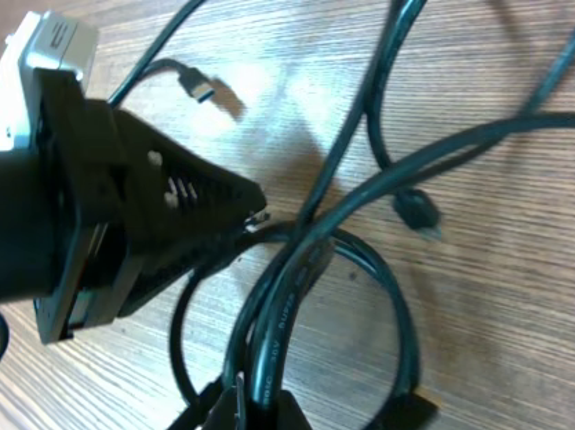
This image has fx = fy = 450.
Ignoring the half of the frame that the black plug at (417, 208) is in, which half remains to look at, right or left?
left
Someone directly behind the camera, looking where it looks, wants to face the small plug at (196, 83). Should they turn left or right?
left
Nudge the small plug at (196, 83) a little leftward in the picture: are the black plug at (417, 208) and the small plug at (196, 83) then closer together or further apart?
further apart
